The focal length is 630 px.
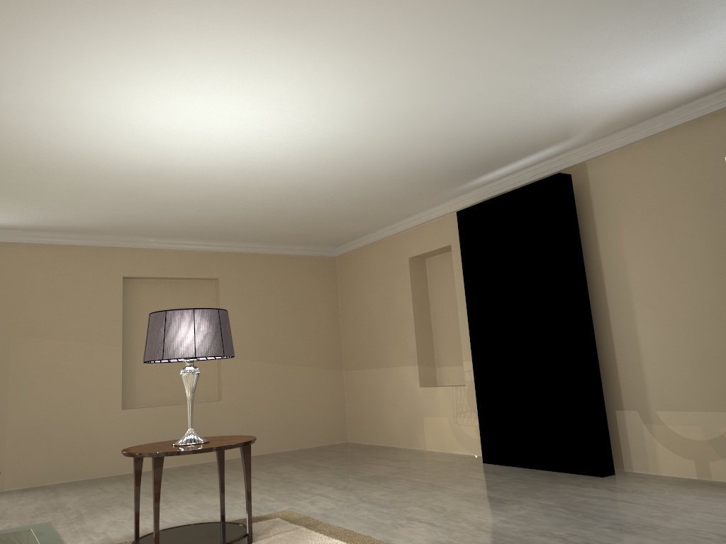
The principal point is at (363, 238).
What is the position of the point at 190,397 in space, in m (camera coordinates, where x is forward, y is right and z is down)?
(3.30, -0.91, 0.84)

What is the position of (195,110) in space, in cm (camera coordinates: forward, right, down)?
(366, -98, -75)

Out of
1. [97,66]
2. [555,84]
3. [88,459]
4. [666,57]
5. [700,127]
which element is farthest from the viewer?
[88,459]

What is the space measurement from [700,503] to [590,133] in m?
2.47

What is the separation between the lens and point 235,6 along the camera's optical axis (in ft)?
8.77

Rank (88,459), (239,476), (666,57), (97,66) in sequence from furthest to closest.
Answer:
(88,459) → (239,476) → (666,57) → (97,66)

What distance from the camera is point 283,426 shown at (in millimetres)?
7071

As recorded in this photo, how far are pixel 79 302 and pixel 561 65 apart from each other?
5.04 metres

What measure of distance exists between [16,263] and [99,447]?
1.93 meters

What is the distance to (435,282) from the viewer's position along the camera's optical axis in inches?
260

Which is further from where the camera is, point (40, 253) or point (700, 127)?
point (40, 253)

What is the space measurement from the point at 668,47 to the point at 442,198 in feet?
9.44

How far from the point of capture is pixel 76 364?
6088mm

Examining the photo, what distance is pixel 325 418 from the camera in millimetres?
7356

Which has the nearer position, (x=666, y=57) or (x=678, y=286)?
(x=666, y=57)

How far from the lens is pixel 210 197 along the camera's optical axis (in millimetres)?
5426

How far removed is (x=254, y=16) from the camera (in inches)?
109

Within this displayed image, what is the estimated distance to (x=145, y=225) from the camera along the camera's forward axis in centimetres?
620

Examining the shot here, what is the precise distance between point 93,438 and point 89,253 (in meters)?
1.81

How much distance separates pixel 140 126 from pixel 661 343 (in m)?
3.64

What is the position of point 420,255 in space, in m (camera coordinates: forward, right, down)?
(6.52, 0.60, 0.18)

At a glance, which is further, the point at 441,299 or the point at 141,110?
the point at 441,299

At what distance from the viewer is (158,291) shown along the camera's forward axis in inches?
267
